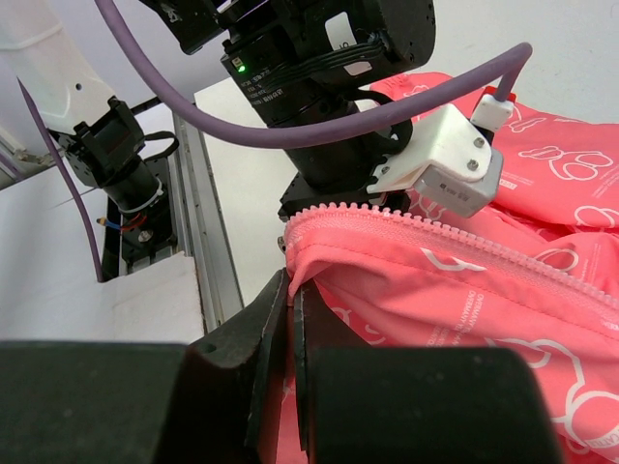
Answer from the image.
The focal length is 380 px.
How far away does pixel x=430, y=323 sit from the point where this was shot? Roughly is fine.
14 cm.
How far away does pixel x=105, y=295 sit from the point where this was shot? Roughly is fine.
43 cm.
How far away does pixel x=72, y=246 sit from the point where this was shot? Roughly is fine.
52 cm.
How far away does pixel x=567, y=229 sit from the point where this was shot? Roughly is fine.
28 cm.
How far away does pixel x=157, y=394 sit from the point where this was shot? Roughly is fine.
3 cm.
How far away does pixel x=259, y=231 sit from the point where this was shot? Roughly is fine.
42 cm.
